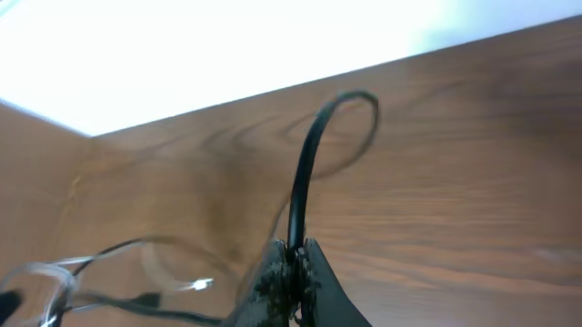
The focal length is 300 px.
- At what distance from the camera does the point at 479,279 appear?
- Estimated at 13.5 in.
- distance from the point at 479,279 to the point at 576,203?
- 5.2 in or so.
- What's the camera's distance to the point at 565,90?
- About 14.4 in from the camera.
- How long would a straight line from the point at 565,90 to the point at 350,194 be?
- Best guess: 11.8 in.
- Camera-wise, the point at 513,295 or the point at 24,295, which is closer?
- The nearer one is the point at 513,295.
- Can you tell me which is farther away, the point at 350,194 or the point at 576,203?
- It's the point at 350,194.
- Straight-line distance, the point at 506,58 to the point at 24,295?
- It comes to 45.7 in.
- If I'm looking through this camera, how far away is the point at 506,58?
- Approximately 16.3 in.
